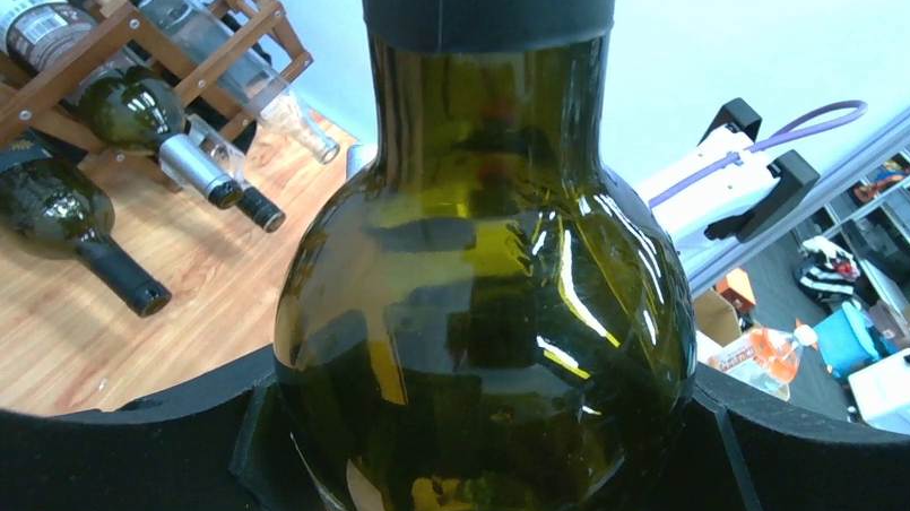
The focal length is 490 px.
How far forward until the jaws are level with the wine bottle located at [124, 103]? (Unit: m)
0.268
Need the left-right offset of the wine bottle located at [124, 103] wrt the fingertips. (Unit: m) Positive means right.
-0.307
